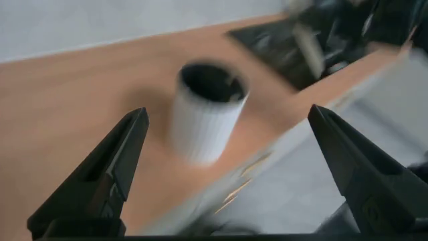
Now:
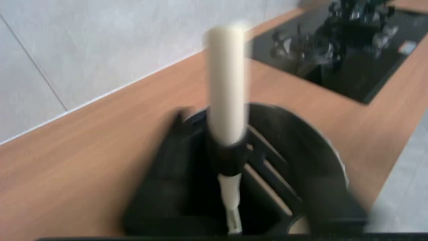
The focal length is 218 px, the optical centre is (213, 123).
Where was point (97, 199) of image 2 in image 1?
[119, 112]
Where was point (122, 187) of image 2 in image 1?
[135, 108]
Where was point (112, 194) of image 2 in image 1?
[128, 111]
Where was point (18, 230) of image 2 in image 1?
[69, 118]
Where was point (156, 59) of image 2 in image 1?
[164, 25]
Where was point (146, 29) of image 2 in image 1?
out of view
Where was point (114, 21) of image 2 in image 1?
out of view
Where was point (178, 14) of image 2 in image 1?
out of view
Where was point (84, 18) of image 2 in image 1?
out of view
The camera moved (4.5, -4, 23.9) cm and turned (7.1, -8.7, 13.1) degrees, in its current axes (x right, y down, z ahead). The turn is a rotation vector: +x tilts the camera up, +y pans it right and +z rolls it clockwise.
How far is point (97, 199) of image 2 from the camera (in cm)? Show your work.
Same point in image 1: (119, 112)
Lens distortion: small
Corrected for the turn = (119, 112) rotated by (-7.1, 8.7, -13.1) degrees = (158, 156)
Shift in x = 158 − 97 = 61 px
Pixels from centre = 158 − 213 = -55 px
Depth = (focal length × move right − pixels from centre × move ahead) ÷ shift = (218 × 4.5 − (-55) × 23.9) ÷ 61 = (981 − (-1314.5)) ÷ 61 = 2295.5 ÷ 61 = 37.6 cm
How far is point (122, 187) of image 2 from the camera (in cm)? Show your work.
Same point in image 1: (135, 108)
Lens distortion: small
Corrected for the turn = (135, 108) rotated by (-7.1, 8.7, -13.1) degrees = (172, 149)
Shift in x = 172 − 122 = 50 px
Pixels from centre = 172 − 213 = -41 px
Depth = (focal length × move right − pixels from centre × move ahead) ÷ shift = (218 × 4.5 − (-41) × 23.9) ÷ 50 = (981 − (-979.9)) ÷ 50 = 1960.9 ÷ 50 = 39.2 cm
